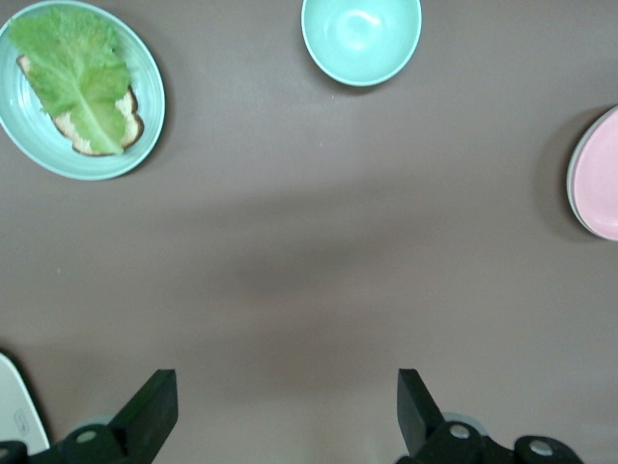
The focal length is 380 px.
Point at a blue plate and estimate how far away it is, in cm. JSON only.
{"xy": [361, 41], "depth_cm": 46.5}
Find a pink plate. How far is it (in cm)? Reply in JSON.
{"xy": [593, 168], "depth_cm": 51.9}
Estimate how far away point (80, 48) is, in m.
0.418
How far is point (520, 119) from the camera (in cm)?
50.4
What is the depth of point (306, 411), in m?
0.603
